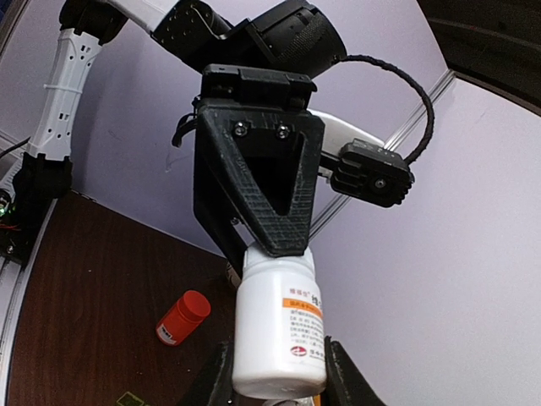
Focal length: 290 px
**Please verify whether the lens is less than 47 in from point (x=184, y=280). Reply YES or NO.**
YES

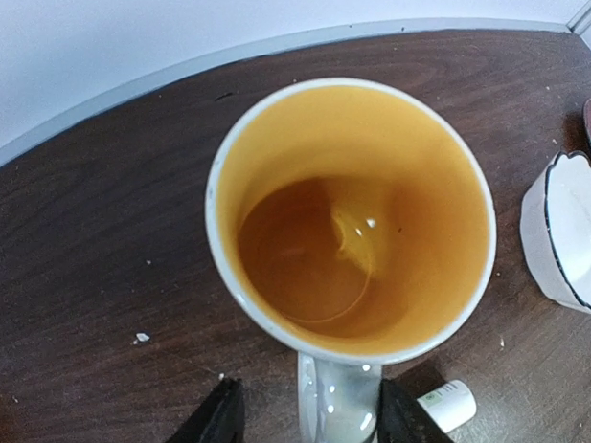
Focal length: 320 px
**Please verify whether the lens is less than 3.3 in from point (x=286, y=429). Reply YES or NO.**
NO

